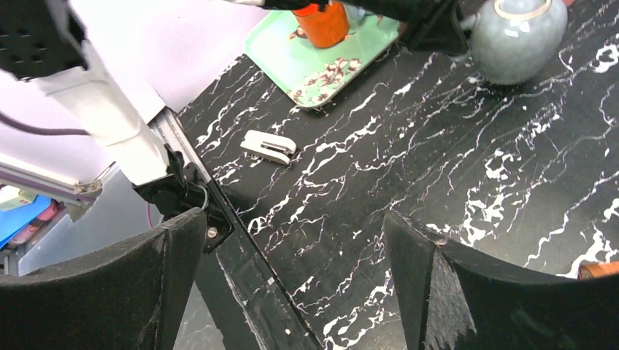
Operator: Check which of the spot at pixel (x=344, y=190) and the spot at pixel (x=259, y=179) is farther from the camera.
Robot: the spot at pixel (x=259, y=179)
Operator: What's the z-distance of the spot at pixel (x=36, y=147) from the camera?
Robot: 66.0 cm
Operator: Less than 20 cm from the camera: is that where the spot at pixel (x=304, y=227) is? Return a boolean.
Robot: false
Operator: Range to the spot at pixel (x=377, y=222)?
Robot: 44.2 cm
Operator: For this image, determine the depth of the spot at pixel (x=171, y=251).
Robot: 11.1 cm
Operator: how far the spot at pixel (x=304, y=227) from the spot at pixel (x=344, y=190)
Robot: 8.2 cm
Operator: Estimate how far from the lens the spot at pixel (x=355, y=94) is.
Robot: 54.5 cm
